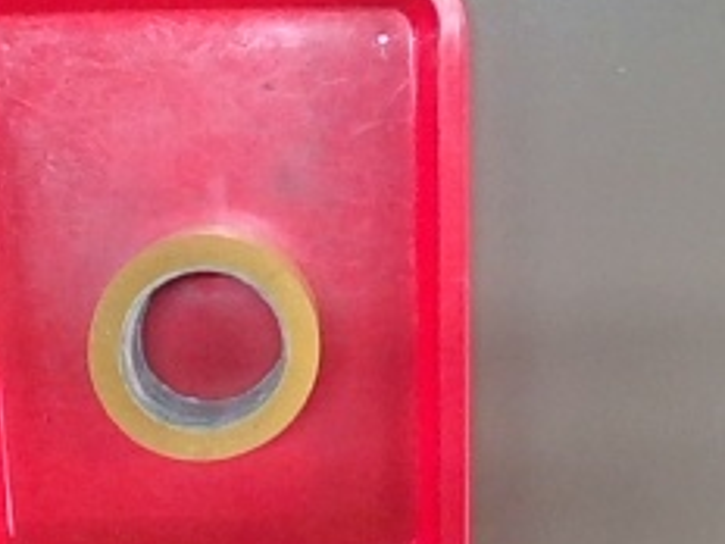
Query: Please work out how wide the tape at [164, 420] is. Answer in cm.
Result: 11.1 cm
Query: For the log: distance between the red tray at [220, 132] and the tape at [164, 420], in cm?
Result: 14.7 cm
Query: What's the depth to the tape at [164, 420], in cm?
Result: 59.7 cm
Query: Give me the depth of the red tray. Answer in cm.
Result: 60.9 cm
